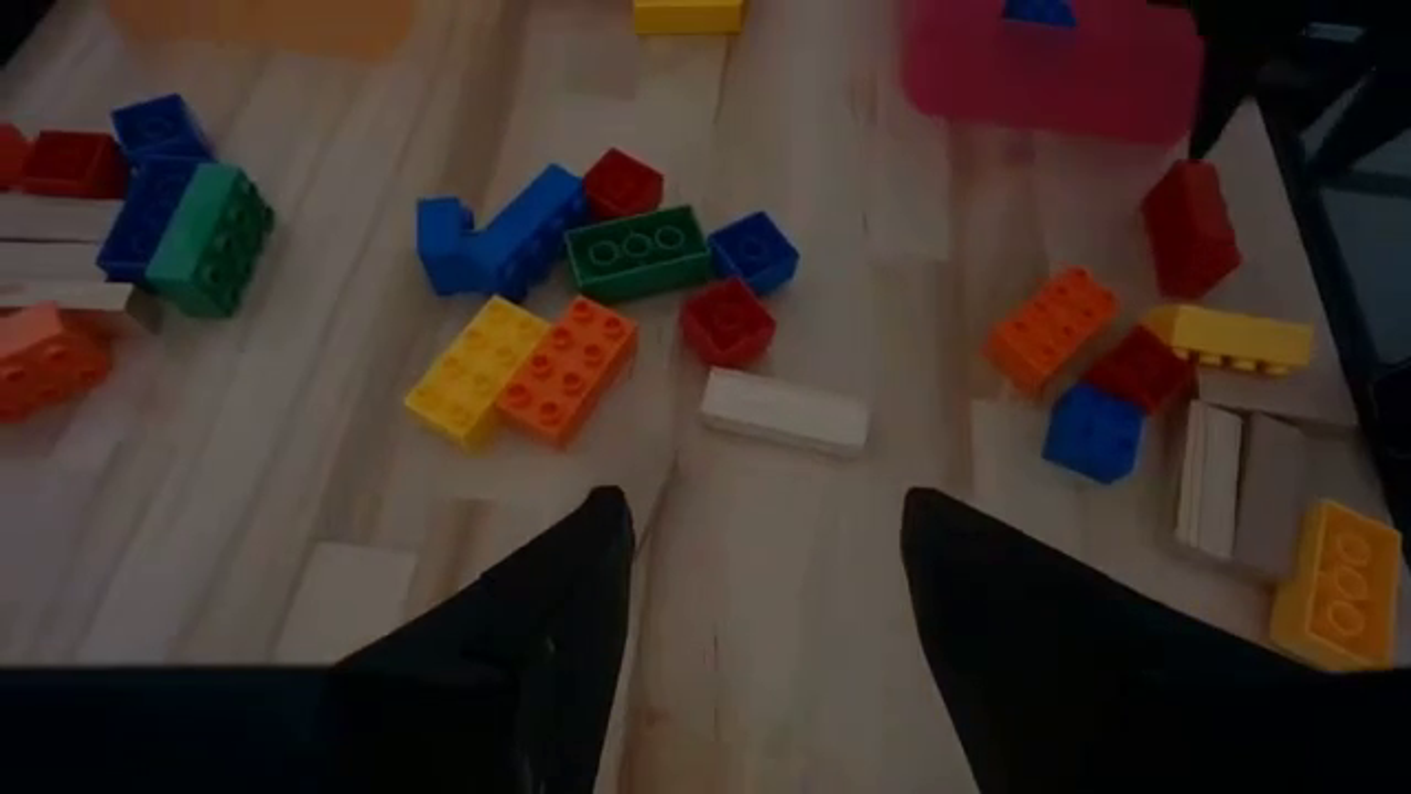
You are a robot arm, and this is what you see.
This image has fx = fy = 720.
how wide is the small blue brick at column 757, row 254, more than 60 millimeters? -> No.
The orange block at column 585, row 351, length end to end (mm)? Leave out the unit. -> 64
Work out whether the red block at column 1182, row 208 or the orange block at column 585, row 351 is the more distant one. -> red block
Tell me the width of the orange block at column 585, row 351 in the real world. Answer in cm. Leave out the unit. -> 3.4
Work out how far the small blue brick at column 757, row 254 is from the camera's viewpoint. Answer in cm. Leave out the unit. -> 34.0
